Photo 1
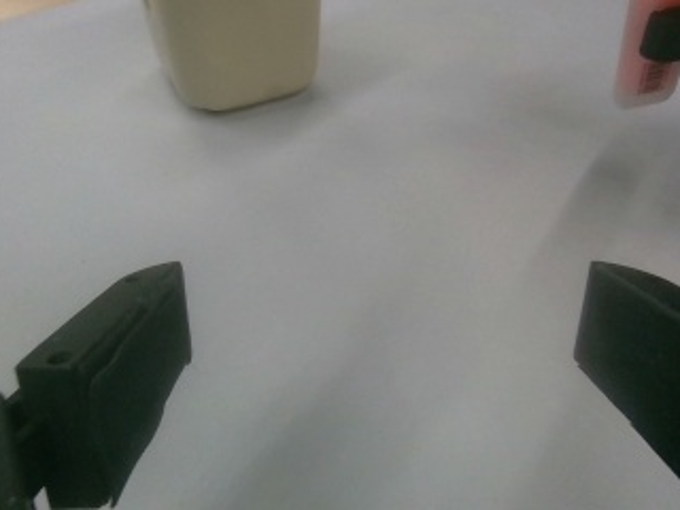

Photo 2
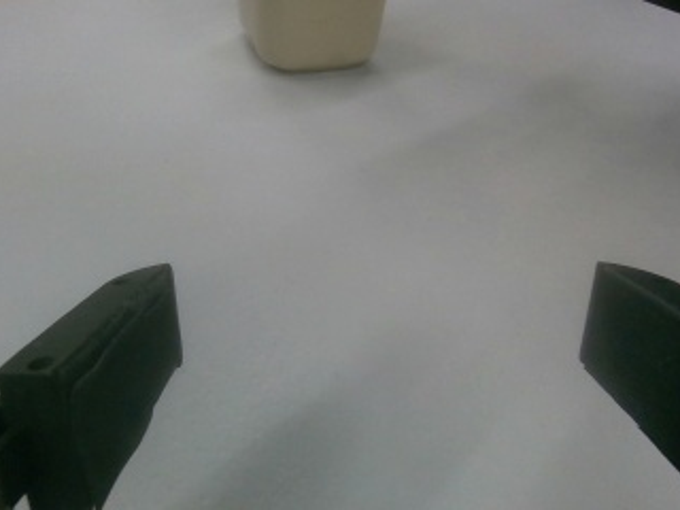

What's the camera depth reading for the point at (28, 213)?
185 mm
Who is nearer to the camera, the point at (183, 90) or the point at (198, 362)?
the point at (198, 362)
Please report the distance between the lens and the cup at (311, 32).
269 mm
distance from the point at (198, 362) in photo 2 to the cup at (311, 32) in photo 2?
206 mm
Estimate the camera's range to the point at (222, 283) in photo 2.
174 mm
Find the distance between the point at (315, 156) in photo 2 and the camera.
235 mm
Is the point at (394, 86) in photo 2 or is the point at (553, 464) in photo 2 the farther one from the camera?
the point at (394, 86) in photo 2
